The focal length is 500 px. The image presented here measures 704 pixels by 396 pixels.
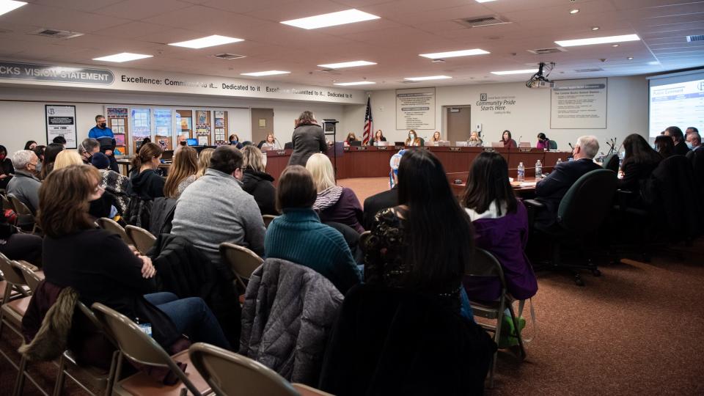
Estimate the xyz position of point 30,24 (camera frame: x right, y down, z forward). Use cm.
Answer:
(-405, -218, 628)

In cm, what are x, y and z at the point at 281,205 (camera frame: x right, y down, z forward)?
(-30, 3, 210)

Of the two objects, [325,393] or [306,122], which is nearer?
[325,393]

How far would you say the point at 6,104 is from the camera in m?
9.71

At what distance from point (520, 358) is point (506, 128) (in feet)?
42.6

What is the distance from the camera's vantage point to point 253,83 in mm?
13375

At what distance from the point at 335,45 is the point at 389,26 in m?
1.60

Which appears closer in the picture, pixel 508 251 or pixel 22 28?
pixel 508 251

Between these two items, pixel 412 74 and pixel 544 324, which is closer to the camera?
pixel 544 324

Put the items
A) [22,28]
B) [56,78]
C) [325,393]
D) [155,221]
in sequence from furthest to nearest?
[56,78] → [22,28] → [155,221] → [325,393]

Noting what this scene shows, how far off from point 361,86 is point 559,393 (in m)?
14.1

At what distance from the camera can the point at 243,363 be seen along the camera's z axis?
1294 mm

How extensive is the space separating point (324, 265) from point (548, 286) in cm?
315

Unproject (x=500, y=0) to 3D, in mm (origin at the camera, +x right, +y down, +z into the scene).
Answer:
(1576, -2097, 5289)

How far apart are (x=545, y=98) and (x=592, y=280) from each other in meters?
10.9

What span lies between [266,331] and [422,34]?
6038 mm

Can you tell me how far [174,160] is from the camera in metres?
3.78

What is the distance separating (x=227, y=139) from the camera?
14047 mm

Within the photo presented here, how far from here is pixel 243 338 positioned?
7.07ft

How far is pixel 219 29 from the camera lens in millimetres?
6660

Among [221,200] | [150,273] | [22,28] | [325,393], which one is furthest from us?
[22,28]

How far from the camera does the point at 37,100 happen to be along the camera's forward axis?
10.1 meters

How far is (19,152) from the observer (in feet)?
15.0
